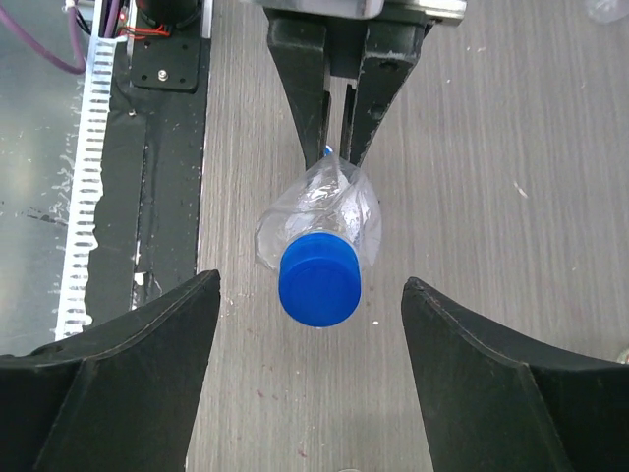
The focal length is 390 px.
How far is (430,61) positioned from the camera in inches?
18.54

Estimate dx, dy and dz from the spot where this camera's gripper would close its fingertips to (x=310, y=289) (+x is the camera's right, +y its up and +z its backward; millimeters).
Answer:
(1, -1, 15)

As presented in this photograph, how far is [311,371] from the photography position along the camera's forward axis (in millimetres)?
396

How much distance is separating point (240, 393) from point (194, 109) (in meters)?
0.30

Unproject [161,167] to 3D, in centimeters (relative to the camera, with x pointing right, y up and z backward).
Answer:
(-16.3, 7.2, -40.6)

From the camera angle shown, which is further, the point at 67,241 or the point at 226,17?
the point at 226,17

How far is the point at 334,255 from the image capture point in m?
0.13

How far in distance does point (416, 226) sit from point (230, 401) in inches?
10.65

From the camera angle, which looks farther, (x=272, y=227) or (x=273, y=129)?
(x=273, y=129)

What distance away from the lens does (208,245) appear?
1.319ft

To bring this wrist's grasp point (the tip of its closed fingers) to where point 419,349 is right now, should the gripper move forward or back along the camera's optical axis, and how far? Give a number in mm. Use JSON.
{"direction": "back", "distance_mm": 26}

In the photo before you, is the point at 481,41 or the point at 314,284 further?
the point at 481,41

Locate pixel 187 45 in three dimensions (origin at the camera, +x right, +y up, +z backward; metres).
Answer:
(-0.143, 0.211, -0.425)

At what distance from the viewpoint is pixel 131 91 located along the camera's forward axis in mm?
413

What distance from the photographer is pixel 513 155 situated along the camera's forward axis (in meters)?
0.47

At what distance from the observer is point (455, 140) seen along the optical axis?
1.506 feet

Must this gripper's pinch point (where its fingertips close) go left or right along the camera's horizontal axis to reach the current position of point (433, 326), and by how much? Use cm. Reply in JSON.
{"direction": "right", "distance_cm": 3.6}

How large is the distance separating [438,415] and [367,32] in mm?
131

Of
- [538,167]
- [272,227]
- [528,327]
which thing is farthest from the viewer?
[538,167]

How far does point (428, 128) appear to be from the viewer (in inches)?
17.97

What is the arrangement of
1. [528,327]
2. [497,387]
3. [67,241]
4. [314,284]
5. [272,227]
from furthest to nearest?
[528,327] > [67,241] > [272,227] > [314,284] > [497,387]

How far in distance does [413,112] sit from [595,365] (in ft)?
1.42

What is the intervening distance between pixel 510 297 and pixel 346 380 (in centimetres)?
21.1

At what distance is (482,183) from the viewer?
455 mm

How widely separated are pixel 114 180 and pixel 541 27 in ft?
1.84

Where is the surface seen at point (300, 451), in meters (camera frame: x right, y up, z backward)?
(-0.016, -0.217, -0.383)

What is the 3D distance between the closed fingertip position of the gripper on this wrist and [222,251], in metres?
0.27
